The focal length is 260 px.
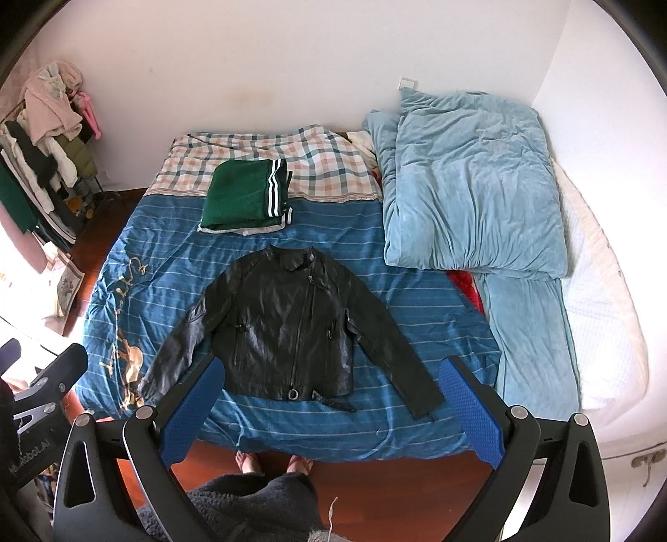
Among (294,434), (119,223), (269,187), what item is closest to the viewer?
(294,434)

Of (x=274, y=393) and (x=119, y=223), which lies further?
(x=119, y=223)

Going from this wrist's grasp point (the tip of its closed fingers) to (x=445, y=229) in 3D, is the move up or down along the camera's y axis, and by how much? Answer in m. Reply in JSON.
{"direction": "up", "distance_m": 0.213}

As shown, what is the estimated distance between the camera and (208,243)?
33.44 inches

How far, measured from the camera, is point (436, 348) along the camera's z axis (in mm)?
739

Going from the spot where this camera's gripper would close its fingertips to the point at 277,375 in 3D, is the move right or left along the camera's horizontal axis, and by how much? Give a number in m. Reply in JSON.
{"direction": "left", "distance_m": 0.149}

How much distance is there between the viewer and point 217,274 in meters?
0.799

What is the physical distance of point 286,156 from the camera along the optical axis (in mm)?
1100

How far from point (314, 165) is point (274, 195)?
35.7 cm

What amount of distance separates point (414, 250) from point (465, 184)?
1.167 ft

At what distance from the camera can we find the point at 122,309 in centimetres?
66.1

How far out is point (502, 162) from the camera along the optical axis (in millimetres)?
821

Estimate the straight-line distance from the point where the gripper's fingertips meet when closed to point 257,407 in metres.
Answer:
0.576

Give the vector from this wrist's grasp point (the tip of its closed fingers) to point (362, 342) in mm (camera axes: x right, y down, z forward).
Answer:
(83, 137, 581)

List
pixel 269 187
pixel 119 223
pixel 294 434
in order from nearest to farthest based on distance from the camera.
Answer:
pixel 294 434, pixel 269 187, pixel 119 223

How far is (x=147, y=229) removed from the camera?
2.739 feet

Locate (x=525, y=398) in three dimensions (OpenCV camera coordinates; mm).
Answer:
(639, 389, 603)

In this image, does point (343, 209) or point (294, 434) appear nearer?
point (294, 434)

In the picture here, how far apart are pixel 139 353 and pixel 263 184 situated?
697mm

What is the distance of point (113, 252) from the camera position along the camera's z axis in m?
0.758

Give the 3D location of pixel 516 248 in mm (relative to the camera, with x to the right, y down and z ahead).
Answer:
(650, -115, 736)

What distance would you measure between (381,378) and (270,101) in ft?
4.378

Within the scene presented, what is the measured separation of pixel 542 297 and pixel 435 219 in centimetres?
55.3

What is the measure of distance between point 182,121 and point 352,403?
1608 millimetres

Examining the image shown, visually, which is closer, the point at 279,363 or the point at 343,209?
the point at 279,363

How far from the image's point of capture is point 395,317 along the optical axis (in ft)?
2.557

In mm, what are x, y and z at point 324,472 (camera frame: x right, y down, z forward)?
(-36, 805, 862)
